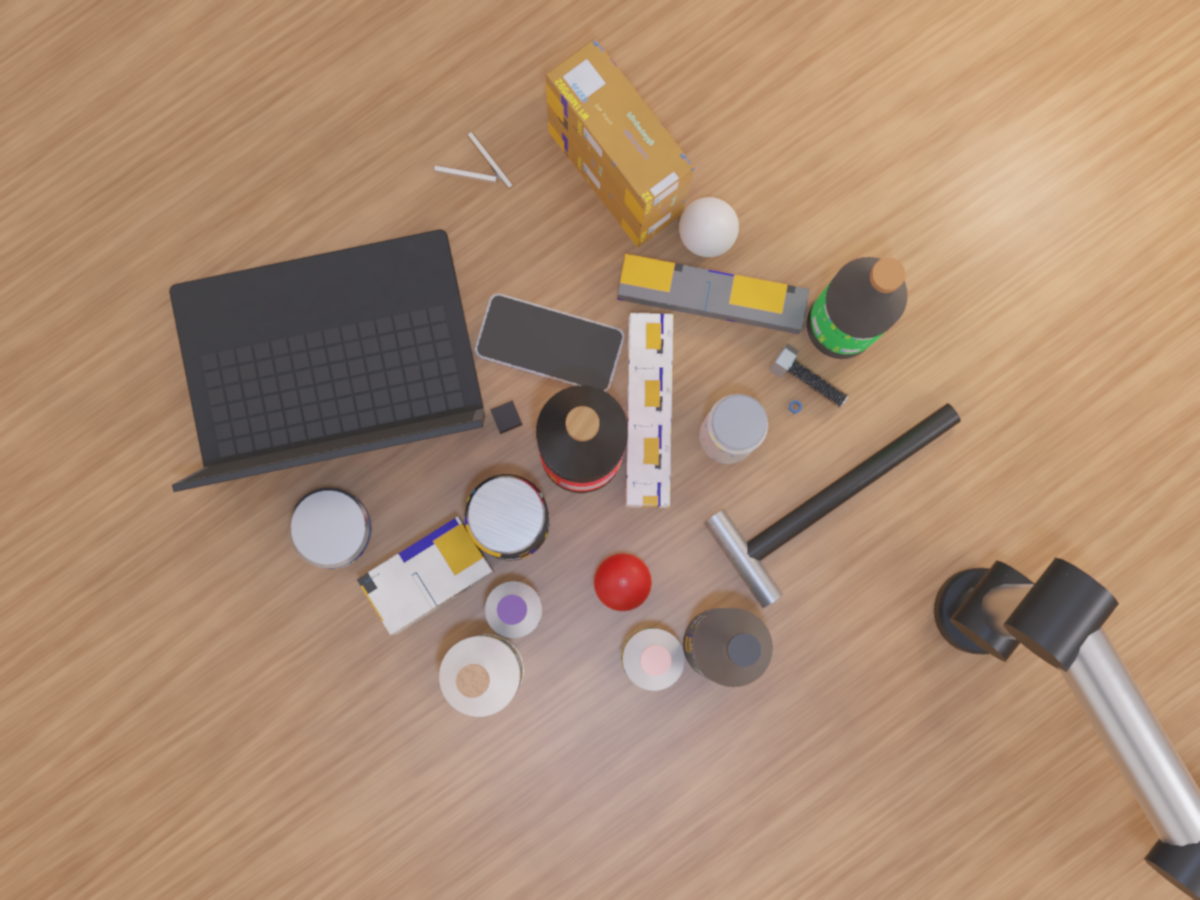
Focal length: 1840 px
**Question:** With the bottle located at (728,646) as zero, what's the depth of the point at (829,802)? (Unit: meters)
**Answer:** 0.3 m

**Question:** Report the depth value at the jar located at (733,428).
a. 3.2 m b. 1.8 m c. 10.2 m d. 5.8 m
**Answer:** b

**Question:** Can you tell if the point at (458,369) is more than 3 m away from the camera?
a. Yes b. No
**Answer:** b

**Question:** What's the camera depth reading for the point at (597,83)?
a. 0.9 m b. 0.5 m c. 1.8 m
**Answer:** c

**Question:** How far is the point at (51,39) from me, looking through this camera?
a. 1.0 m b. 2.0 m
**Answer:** b

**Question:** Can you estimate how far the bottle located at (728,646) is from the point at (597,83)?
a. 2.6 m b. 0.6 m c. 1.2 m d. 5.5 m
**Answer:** b

